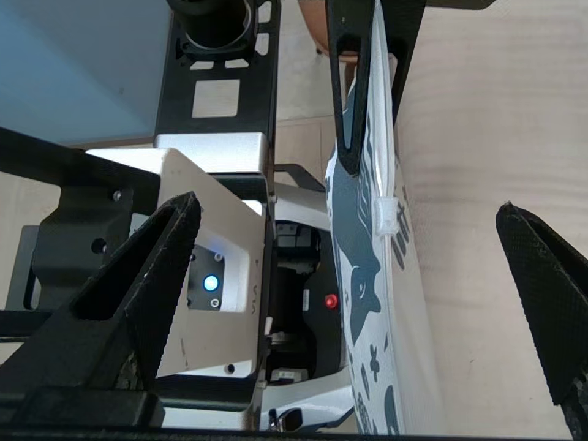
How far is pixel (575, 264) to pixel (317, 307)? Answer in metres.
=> approx 0.769 metres
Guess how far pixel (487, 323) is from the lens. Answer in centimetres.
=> 24.1 centimetres, roughly.
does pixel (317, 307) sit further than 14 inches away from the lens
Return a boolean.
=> True
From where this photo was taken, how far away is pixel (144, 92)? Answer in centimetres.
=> Approximately 121.8 centimetres.
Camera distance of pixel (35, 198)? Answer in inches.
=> Maybe 64.0 inches.
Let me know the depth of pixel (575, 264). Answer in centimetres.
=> 9.0 centimetres, roughly.
